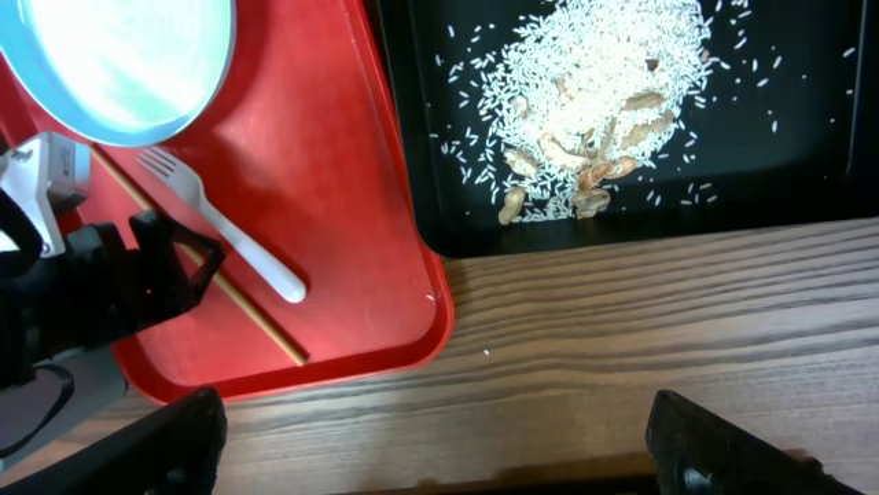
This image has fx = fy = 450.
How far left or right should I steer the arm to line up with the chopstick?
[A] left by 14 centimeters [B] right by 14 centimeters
[A] left by 14 centimeters
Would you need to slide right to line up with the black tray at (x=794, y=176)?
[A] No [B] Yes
[B] Yes
